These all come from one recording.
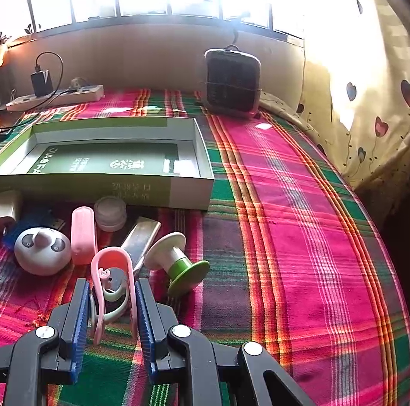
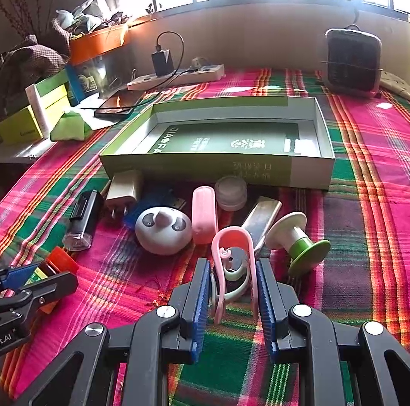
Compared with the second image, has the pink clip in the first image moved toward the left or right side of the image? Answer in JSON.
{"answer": "left"}

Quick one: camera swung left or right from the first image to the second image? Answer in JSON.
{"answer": "left"}

